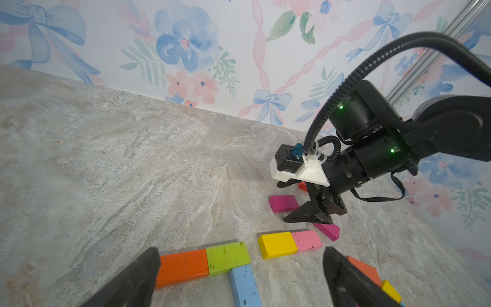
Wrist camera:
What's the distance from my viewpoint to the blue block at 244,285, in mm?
212mm
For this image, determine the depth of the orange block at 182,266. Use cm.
20.2cm
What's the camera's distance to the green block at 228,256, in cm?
22.9cm
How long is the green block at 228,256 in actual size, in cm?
5.7cm
